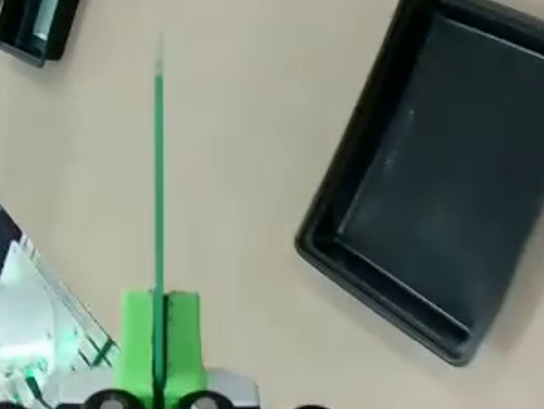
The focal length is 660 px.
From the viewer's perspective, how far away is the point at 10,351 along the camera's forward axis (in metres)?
0.830

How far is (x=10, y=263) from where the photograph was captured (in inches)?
38.12

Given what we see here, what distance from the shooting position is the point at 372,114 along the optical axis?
40.7cm

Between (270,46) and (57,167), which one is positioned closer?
(270,46)

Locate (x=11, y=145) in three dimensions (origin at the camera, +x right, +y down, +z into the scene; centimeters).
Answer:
(-31.1, -6.9, 74.2)

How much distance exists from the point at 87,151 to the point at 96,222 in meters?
0.076

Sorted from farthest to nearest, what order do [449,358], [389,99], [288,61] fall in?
[288,61] > [389,99] > [449,358]

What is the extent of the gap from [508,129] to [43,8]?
56.9cm

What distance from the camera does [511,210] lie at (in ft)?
1.208

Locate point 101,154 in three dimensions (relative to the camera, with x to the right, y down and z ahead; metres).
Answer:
(-0.166, -0.048, 0.626)

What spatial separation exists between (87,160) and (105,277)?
0.404 feet

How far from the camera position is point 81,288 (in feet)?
2.065

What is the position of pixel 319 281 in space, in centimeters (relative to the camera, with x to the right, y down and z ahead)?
(3.4, 5.3, 45.4)

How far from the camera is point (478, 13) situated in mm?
362

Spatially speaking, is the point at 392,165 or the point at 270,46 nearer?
the point at 392,165

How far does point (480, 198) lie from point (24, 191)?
53.0 centimetres

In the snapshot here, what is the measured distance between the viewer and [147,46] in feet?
1.936

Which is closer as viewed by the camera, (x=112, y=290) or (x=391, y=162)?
(x=391, y=162)

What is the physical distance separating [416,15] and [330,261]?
163 mm

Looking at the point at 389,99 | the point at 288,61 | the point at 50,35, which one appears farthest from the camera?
the point at 50,35

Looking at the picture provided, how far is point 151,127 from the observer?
58.0 cm

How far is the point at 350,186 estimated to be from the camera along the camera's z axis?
0.427m

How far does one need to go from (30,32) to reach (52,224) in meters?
0.246
